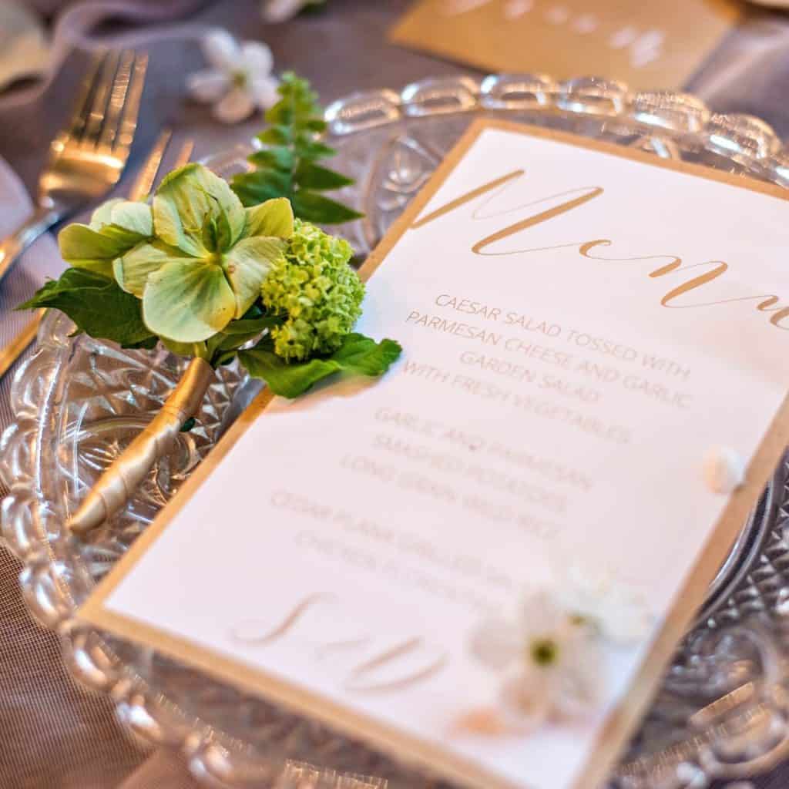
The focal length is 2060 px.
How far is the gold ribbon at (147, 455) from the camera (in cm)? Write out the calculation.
Edge pixels: (210, 365), (78, 533)
Real span ~ 5.5 cm
Span in pixels = sqrt((210 - 78)**2 + (533 - 365)**2) = 214 px
Distance from the camera = focal length * real span / span in pixels = 2060 * 5.5 / 214 = 52.9 cm
